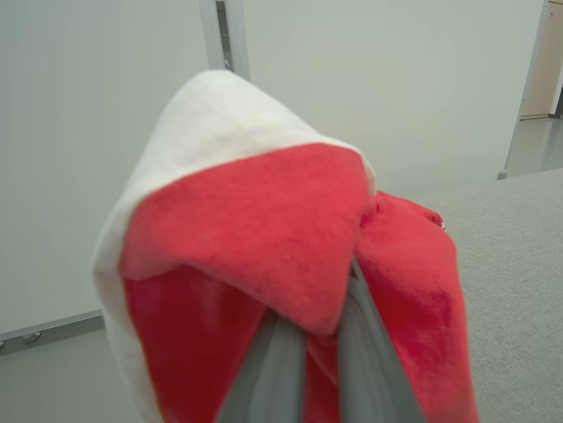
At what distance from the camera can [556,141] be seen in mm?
2119

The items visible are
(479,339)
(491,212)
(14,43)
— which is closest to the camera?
(479,339)

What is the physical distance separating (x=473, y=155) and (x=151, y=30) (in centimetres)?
96.3

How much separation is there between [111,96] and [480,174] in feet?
3.58

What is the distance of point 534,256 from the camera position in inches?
12.62

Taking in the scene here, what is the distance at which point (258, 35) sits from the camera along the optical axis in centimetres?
60.2

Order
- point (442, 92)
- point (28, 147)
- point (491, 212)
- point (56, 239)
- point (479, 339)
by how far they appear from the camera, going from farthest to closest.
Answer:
point (442, 92)
point (56, 239)
point (28, 147)
point (491, 212)
point (479, 339)

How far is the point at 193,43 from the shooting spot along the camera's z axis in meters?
0.58

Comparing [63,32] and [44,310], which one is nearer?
[63,32]

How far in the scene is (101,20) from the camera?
528mm

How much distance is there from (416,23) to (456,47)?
155 mm

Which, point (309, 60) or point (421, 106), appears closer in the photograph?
point (309, 60)

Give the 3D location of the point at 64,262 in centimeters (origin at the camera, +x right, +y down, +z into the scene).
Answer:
(-48.5, 11.5, 68.1)

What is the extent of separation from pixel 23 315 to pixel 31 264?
5.72 inches

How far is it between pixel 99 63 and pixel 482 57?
95.2cm

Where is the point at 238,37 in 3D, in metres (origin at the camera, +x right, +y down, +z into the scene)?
(-0.087, -0.361, 0.598)

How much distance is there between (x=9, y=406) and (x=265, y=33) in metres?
0.93

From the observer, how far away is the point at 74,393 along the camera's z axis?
0.61 metres

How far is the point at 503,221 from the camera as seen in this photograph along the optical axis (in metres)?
0.40

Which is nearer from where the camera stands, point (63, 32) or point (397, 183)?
point (63, 32)

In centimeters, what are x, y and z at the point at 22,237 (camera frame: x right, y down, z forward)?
(-54.0, 5.3, 63.4)

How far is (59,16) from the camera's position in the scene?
0.51 metres

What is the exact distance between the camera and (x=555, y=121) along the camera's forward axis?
267.6 cm
